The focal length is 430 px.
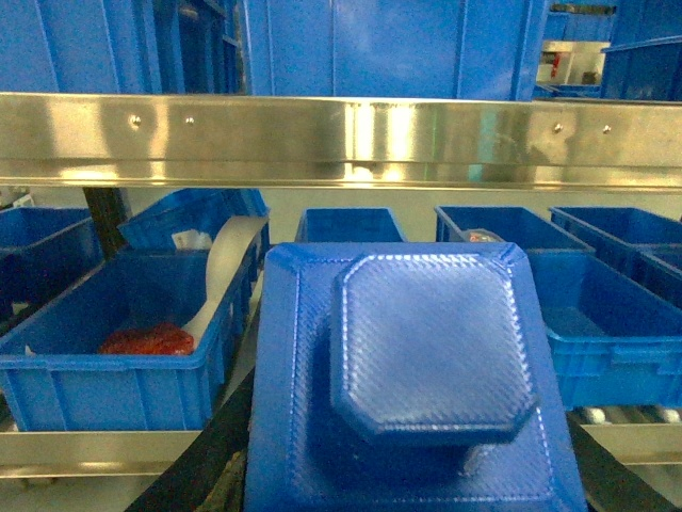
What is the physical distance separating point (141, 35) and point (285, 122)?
185 millimetres

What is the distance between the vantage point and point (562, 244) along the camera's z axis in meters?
1.323

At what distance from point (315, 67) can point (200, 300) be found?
32.46 inches

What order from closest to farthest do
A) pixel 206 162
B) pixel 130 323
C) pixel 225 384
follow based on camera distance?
pixel 206 162, pixel 225 384, pixel 130 323

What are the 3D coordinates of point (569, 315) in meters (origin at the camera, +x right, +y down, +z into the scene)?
(0.601, 0.131, 1.174)

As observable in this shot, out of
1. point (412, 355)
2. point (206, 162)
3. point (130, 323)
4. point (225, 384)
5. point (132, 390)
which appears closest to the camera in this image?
point (412, 355)

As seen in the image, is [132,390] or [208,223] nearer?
[132,390]

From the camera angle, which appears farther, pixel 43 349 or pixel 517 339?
pixel 43 349

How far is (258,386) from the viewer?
64mm

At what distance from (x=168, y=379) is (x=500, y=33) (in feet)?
2.181

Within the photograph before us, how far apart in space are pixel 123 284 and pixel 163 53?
74.9 centimetres

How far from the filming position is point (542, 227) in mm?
1445

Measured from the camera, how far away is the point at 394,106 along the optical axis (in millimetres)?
460

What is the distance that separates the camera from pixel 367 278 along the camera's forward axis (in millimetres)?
61

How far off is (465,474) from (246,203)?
129.6 centimetres

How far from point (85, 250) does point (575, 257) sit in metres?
1.437

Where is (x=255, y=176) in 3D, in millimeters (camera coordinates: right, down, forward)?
(-107, -103, 488)

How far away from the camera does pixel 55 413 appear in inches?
27.99

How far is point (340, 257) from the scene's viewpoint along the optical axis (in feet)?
0.223

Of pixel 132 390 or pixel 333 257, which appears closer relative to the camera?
pixel 333 257

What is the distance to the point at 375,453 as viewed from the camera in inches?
2.44

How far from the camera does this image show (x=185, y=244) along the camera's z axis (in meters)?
1.161

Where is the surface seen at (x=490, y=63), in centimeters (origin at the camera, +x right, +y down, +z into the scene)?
(15.4, -22.3, 46.7)
